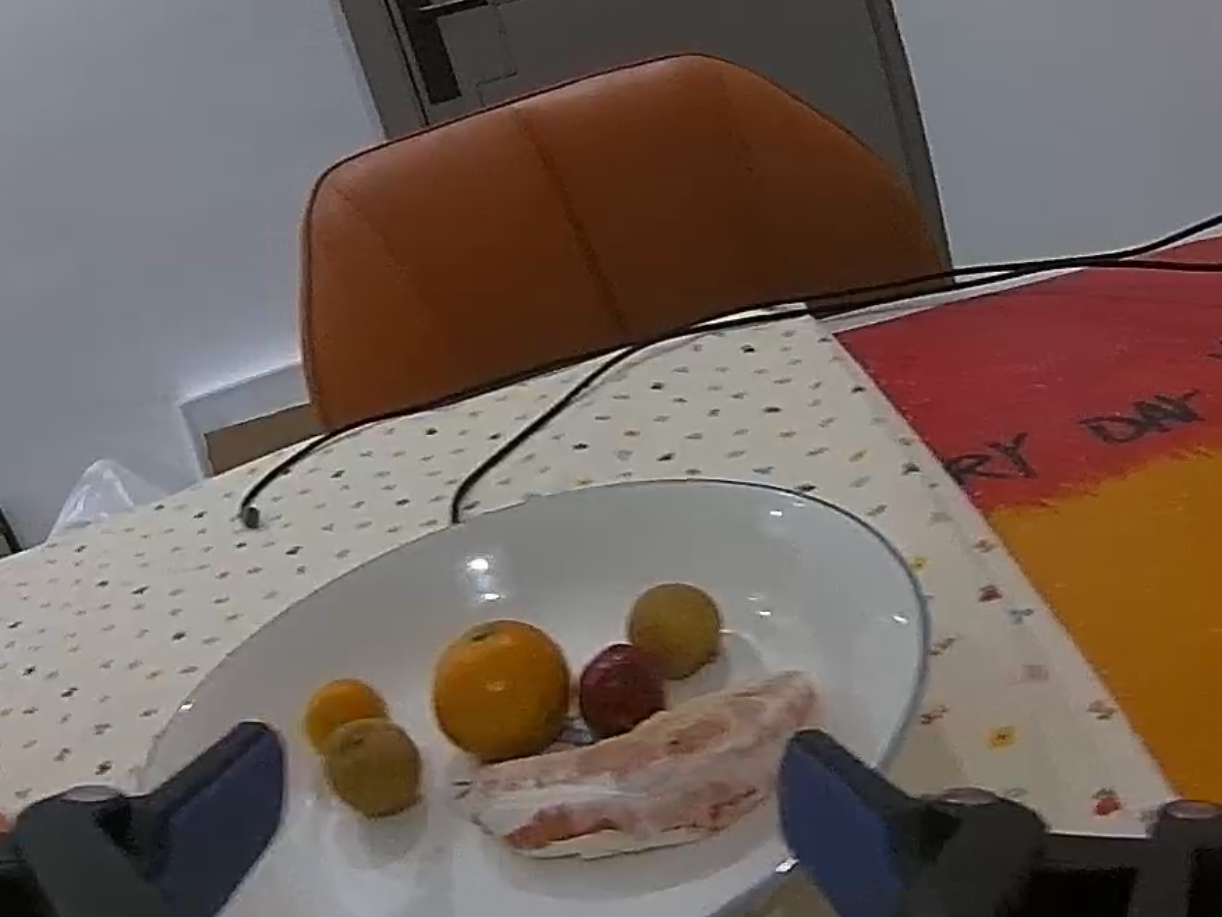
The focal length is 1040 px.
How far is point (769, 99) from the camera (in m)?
0.75
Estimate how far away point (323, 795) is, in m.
0.28
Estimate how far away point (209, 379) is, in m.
1.86
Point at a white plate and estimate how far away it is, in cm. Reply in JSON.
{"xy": [408, 916], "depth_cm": 23.8}
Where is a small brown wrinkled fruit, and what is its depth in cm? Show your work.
Location: (369, 758)
Edges: (327, 781), (418, 755)
Size in the image = √((418 − 327)² + (781 − 755)²) = 95 px
Actual size ≈ 2.5 cm
Distance = focal length × actual size / size in the image = 1040 × 2.5 / 95 = 27.4 cm
